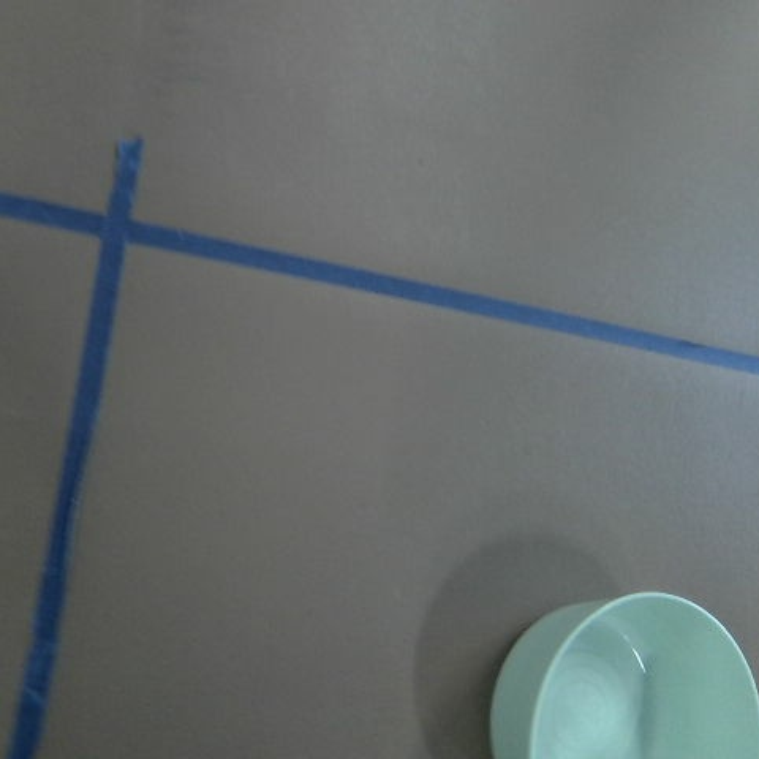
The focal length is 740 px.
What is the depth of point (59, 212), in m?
0.287
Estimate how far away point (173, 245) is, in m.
0.300
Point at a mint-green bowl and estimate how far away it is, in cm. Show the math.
Position in the image: (638, 675)
Opposite edges: (500, 675), (751, 675)
Size in the image = 751 - 500 = 251 px
Real size ≈ 11.3 cm
Depth = focal length × real size / size in the image = 740 × 11.3 / 251 = 33.3 cm
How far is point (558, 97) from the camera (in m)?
0.379
